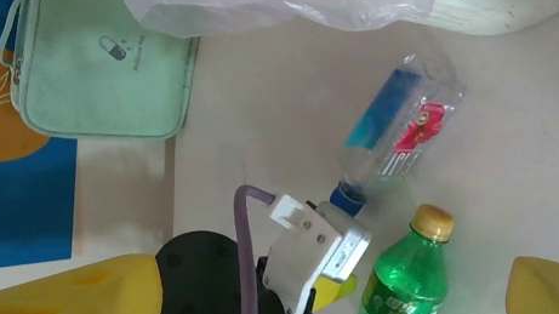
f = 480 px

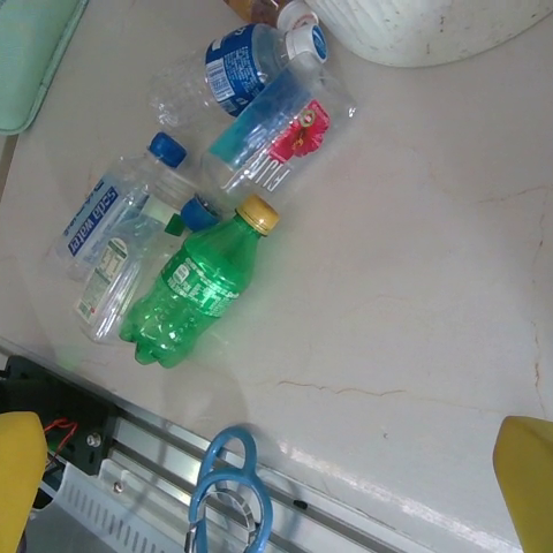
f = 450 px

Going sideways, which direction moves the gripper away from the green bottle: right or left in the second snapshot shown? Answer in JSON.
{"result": "right"}

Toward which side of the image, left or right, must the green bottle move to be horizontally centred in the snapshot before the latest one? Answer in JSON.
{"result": "left"}

